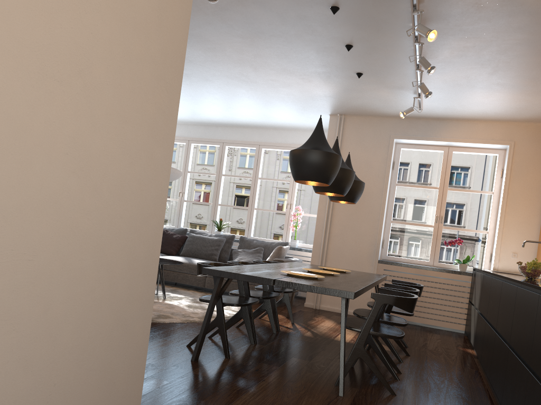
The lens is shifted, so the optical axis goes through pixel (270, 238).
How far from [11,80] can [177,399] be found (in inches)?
78.4

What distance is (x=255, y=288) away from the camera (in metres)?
4.96

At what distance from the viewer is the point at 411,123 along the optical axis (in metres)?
6.34

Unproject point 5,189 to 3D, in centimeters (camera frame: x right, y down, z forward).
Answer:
(-60, -11, 106)

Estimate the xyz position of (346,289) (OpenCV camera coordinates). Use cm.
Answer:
(51, 34, 311)

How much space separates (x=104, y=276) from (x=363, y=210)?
542cm

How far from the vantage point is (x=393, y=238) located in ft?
184

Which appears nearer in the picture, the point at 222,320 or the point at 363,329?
the point at 363,329

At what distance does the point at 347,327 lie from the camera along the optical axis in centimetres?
325

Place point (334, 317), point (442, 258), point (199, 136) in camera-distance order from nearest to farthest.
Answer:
1. point (334, 317)
2. point (199, 136)
3. point (442, 258)

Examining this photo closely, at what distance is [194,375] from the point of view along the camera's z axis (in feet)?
9.95

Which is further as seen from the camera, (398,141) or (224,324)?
(398,141)

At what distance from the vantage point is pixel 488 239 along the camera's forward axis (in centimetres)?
620

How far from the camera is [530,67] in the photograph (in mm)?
4246

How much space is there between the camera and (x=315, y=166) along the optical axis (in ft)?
11.4

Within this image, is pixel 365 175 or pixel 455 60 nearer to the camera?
pixel 455 60

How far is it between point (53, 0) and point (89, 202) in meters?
0.51

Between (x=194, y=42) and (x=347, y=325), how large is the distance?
322cm

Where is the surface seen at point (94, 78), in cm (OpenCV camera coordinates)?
(-48, -43, 128)

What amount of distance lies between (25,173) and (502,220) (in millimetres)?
5982

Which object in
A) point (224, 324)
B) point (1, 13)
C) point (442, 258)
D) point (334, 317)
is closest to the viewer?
point (1, 13)

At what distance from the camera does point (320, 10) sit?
12.1ft

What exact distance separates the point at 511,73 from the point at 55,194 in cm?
455
